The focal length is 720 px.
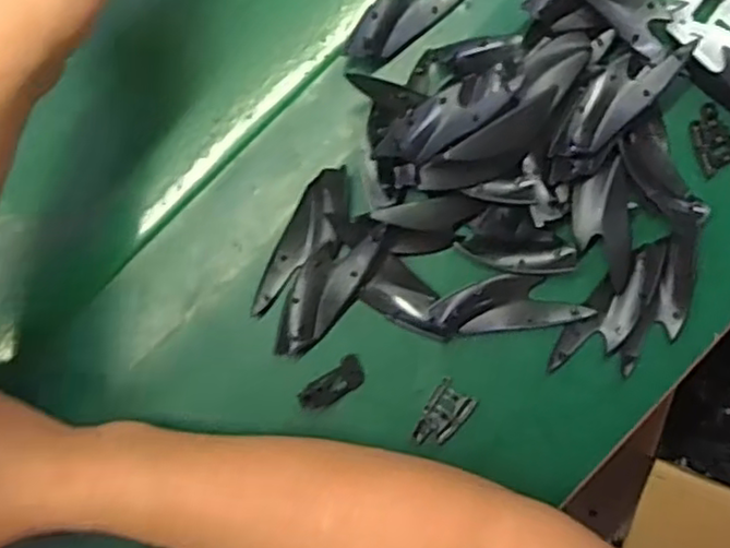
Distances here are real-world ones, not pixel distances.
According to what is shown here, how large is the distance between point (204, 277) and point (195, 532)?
14.9cm

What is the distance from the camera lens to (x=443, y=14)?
0.462 m

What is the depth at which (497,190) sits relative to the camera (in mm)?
432

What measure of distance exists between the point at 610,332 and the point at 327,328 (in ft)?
0.585

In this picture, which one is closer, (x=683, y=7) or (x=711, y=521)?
(x=683, y=7)

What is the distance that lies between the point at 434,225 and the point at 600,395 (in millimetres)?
151

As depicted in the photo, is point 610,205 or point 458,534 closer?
point 458,534

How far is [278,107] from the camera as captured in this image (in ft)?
1.536

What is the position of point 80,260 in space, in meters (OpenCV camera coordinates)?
(-0.181, -0.009, 0.474)

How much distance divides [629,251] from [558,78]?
0.380 feet

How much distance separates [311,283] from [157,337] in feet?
0.322

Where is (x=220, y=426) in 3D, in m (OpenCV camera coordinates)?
(-0.086, 0.091, 0.440)

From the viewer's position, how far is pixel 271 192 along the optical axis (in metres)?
0.458

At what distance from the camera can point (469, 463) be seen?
0.443 metres

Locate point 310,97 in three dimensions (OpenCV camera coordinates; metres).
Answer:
(-0.035, -0.113, 0.466)

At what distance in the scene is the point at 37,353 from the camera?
1.504 feet

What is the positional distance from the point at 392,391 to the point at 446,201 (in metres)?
0.122

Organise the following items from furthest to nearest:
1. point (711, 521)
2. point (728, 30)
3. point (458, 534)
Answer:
point (711, 521) > point (728, 30) > point (458, 534)

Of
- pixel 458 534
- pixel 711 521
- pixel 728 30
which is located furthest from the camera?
pixel 711 521

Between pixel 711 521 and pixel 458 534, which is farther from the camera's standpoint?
pixel 711 521

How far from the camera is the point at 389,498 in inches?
14.97

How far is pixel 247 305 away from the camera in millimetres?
450

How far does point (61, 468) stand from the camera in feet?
1.271
